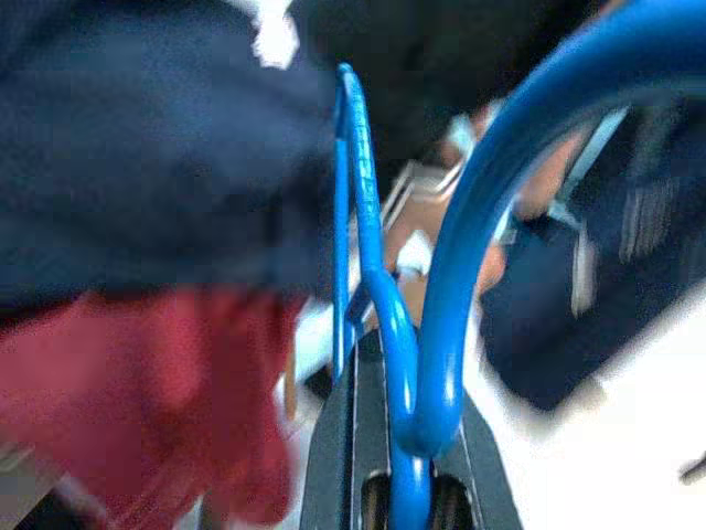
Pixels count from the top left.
**Question:** Give me the range from the camera to the point at x=449, y=398.
**Answer:** Looks like 0.064 m.

**Question:** Please tell me the depth of the point at x=460, y=199 as seen from the camera.
**Answer:** It's roughly 0.062 m from the lens.

**Question:** Quick one: depth of the point at x=373, y=479?
**Answer:** About 0.065 m.

**Question:** What is the true 3D distance from the point at x=353, y=440 to the point at x=477, y=437?
**Answer:** Best guess: 0.019 m.

**Question:** Please report the distance between the lens and the point at x=368, y=443.
**Answer:** I'd say 0.069 m.

**Question:** What's the spatial distance between the point at x=368, y=443 and the point at x=373, y=479?
**Answer:** About 0.006 m.

